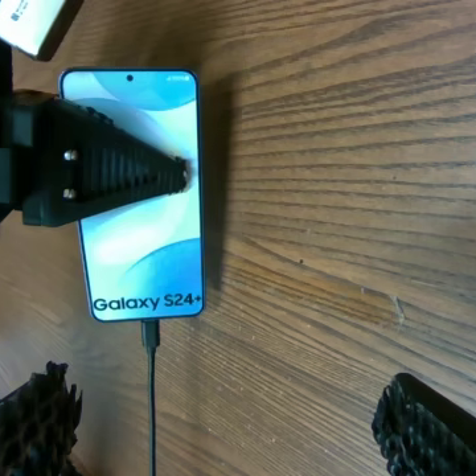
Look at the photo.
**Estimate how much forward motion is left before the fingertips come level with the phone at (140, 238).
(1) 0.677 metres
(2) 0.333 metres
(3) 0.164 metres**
(3)

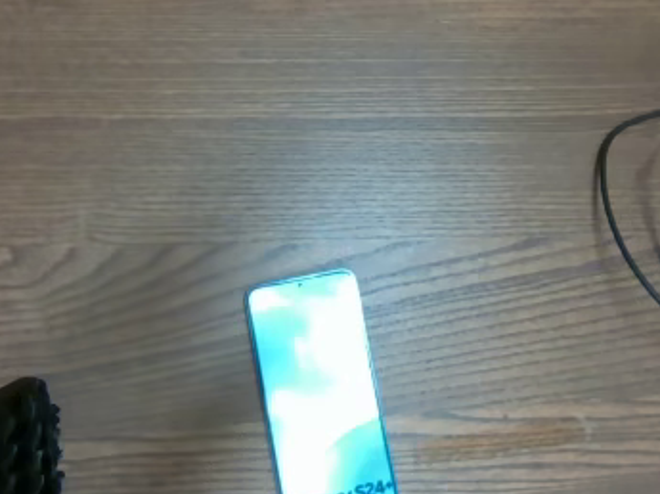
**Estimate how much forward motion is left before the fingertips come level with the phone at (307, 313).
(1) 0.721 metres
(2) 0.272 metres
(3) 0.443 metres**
(2)

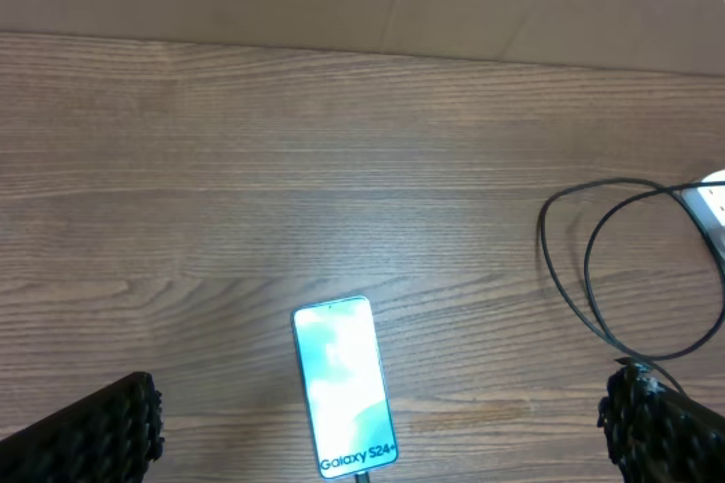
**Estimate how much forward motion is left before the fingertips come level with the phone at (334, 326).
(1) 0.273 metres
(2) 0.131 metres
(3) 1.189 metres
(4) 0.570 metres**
(1)

